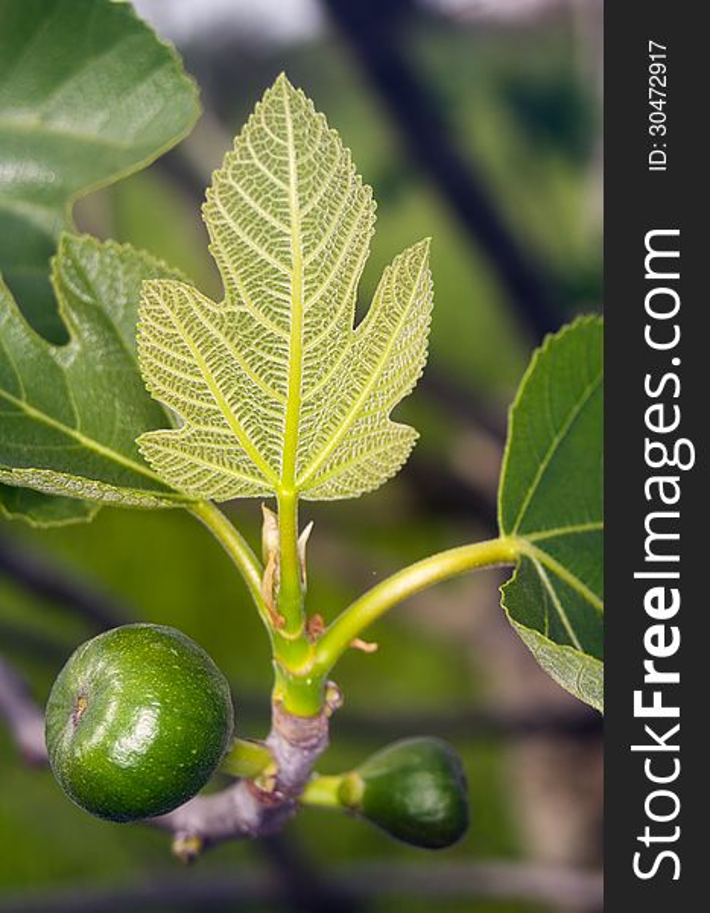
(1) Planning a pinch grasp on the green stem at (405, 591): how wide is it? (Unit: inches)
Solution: 0.2 in
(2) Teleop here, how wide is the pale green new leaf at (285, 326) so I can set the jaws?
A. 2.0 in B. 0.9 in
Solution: A.
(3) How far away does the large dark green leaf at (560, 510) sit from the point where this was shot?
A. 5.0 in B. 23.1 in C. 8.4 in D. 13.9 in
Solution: D.
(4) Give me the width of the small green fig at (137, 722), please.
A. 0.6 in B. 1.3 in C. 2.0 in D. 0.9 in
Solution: B.
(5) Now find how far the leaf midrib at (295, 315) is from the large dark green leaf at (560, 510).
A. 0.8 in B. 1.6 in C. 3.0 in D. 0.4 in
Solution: C.
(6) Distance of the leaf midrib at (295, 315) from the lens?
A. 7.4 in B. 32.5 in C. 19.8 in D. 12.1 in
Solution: D.
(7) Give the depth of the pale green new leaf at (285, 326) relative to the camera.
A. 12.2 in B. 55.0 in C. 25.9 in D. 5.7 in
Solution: A.
